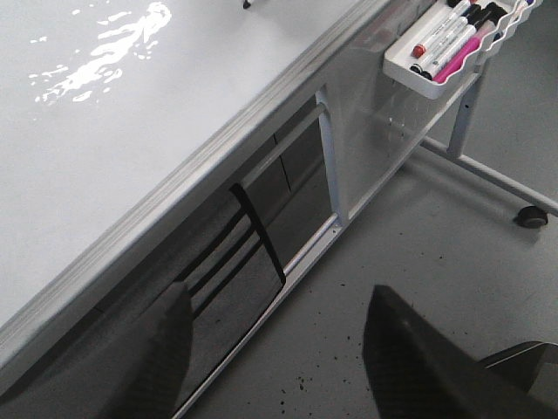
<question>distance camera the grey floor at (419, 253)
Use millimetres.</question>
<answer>1114 millimeters</answer>
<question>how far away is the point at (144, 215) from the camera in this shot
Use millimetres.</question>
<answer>306 millimeters</answer>
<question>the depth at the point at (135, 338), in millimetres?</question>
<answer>83 millimeters</answer>
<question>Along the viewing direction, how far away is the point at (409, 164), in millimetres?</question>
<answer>1256 millimeters</answer>
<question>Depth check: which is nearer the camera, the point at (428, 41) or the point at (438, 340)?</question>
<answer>The point at (438, 340)</answer>
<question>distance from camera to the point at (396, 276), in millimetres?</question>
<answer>1093 millimeters</answer>
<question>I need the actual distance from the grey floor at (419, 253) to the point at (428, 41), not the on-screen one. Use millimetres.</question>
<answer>694 millimeters</answer>
